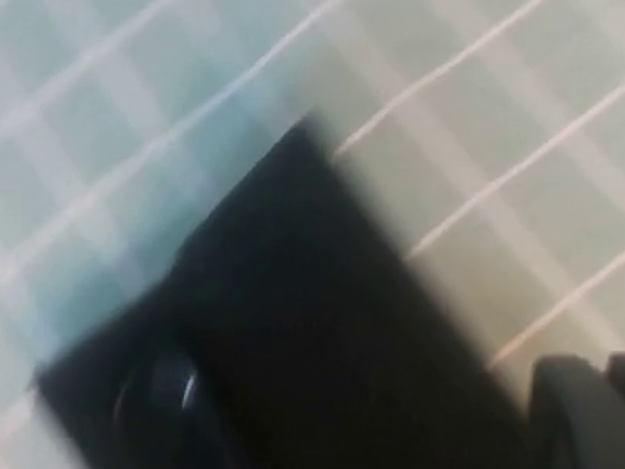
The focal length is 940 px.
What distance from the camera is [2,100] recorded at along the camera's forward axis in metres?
0.372

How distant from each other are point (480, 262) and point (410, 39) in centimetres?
9.2

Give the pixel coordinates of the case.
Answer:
(356, 334)

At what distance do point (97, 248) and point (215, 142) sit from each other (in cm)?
6.0

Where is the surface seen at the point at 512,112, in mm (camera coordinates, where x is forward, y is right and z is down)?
(359, 73, -45)

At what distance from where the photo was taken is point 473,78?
0.364m

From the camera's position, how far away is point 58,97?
370mm

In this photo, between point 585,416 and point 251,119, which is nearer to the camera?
point 585,416

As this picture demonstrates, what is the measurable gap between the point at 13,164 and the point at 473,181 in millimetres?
175

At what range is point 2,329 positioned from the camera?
0.343 meters

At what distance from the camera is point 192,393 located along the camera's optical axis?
0.334 metres

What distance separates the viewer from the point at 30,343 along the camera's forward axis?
342 mm

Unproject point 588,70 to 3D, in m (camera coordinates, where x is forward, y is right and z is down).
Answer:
(0.361, 0.101, -0.060)

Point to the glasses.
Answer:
[165,399]

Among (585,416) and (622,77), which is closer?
(585,416)

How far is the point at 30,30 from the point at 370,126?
0.474ft

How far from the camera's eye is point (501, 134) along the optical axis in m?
0.357

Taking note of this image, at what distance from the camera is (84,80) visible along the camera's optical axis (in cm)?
37.2
